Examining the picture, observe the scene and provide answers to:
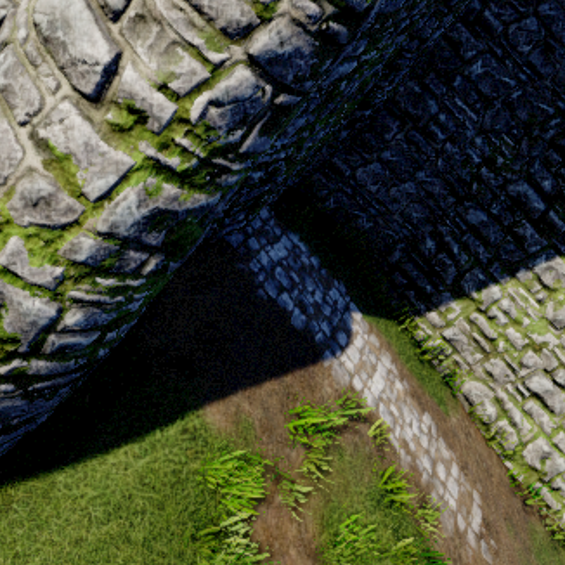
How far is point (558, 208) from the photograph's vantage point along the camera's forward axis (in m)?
10.6

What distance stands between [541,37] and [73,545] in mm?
10218

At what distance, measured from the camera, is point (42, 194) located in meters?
3.07

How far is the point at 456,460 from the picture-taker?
10.6 m

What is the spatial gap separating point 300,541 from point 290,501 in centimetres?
68

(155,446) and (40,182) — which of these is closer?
(40,182)

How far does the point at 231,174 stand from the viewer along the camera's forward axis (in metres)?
3.49

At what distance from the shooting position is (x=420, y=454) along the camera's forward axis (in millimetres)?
9713

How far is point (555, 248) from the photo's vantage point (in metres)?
10.9

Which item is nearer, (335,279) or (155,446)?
(155,446)

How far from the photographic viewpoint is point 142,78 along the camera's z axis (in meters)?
2.81

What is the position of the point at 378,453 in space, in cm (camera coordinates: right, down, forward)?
(143, 240, 879)

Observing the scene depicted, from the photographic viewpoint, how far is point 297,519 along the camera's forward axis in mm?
7053

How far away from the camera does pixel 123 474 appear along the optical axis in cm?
593

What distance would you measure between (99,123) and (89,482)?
13.1 feet

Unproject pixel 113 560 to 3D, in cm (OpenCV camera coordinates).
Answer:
(-151, 241, 556)

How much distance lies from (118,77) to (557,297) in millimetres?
10599

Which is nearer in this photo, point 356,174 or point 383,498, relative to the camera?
point 383,498

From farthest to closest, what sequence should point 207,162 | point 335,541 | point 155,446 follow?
point 335,541, point 155,446, point 207,162

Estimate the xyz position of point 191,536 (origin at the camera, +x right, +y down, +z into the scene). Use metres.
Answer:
(-0.91, 2.48, 6.22)

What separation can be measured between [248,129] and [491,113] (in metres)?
8.39

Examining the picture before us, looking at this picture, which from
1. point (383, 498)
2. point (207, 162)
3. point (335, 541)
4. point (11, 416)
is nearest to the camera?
point (207, 162)

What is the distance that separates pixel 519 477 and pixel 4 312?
11.2 metres
